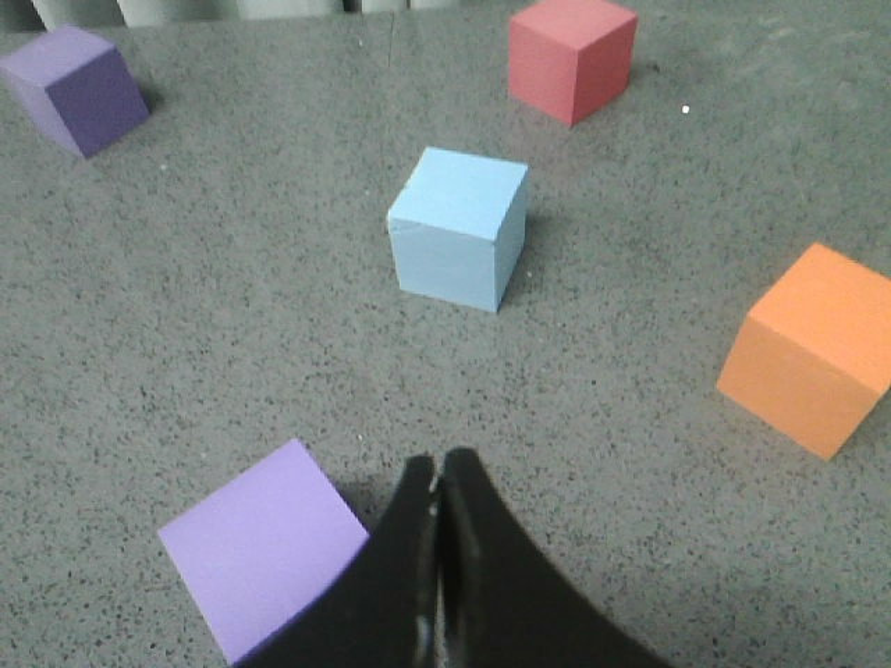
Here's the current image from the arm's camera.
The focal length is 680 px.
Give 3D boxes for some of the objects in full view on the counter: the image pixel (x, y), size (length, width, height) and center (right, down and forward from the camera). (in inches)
light blue cube: [457, 226]; [2.5, 2.4, 2.3]; [0.4, -2.2, 15.1] in

